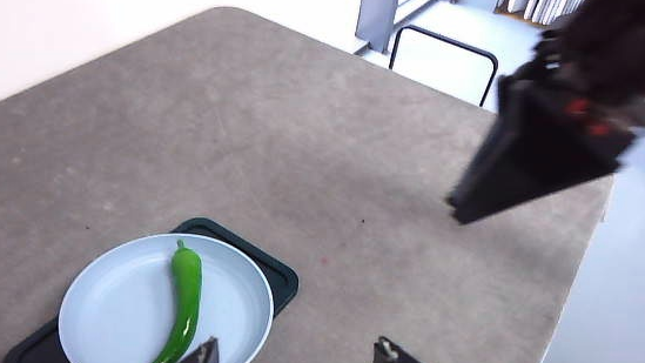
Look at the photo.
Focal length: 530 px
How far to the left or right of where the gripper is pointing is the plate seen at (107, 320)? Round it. Left 19 cm
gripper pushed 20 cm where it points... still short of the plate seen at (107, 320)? Yes
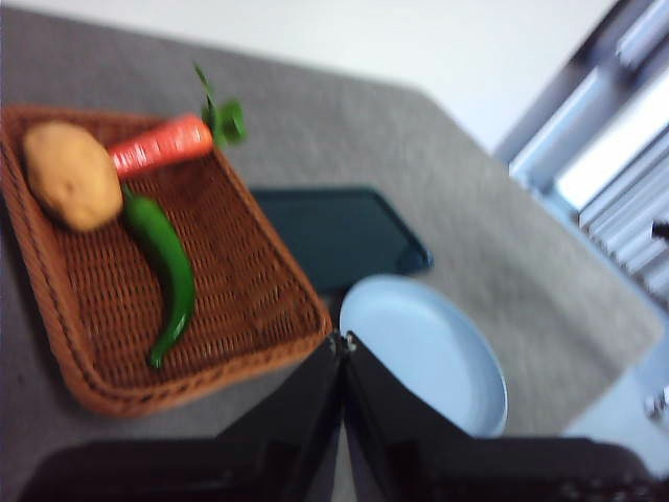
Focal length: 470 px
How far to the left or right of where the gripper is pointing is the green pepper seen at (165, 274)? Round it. Left 14 cm
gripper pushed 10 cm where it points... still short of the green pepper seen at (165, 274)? Yes
